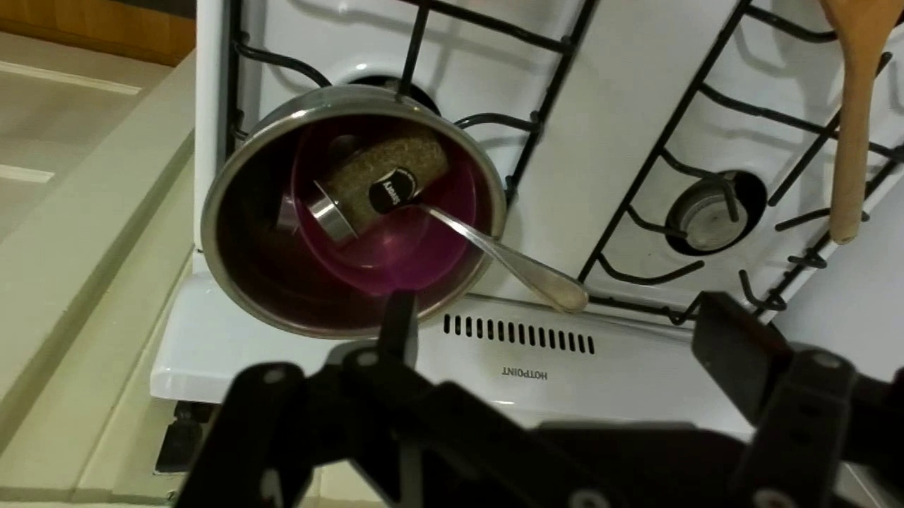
Wiping the photo from its right edge toward its left edge, which gets reached sooner, the metal spoon at [554, 286] or the spice jar at [378, 178]?
The metal spoon.
Sweeping the metal spoon at [554, 286] farther from the magenta cup at [406, 251]: fingers go on which side of the metal spoon at [554, 286], right or left, in the camera view?
Left.
